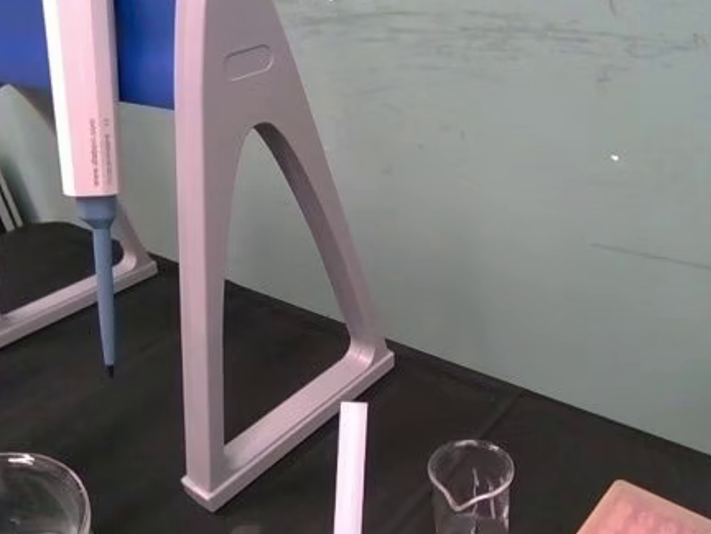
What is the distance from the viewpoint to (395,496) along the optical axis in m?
0.349

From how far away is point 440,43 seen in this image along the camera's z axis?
0.654 m

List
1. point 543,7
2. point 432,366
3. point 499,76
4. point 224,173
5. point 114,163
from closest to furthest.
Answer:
point 224,173 → point 114,163 → point 432,366 → point 543,7 → point 499,76

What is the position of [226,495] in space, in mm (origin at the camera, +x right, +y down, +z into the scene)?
(-72, 127, 349)

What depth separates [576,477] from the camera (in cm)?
34.9

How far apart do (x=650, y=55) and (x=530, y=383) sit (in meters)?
0.382

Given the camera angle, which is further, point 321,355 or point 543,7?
point 543,7

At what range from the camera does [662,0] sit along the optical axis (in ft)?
1.699

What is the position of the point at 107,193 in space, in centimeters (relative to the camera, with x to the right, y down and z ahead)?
(-12.8, -3.8, 33.3)

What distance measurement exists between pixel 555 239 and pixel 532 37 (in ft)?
0.637

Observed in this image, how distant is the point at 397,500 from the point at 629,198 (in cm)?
38.6

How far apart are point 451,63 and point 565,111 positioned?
123 millimetres

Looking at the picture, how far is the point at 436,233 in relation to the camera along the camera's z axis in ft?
2.490

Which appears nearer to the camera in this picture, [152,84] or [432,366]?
[152,84]

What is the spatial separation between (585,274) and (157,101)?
48.0 centimetres

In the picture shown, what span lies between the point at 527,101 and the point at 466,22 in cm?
9.3

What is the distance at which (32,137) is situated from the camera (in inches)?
53.47

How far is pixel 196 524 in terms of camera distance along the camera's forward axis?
34.1cm

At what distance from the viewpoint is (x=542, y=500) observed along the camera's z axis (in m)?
0.338

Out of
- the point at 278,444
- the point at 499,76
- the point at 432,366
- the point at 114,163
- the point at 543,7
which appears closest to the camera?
the point at 114,163

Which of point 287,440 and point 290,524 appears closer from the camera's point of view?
point 290,524

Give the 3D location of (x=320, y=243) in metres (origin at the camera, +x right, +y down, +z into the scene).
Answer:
(-0.021, -0.014, 0.384)

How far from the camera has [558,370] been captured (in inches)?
28.80
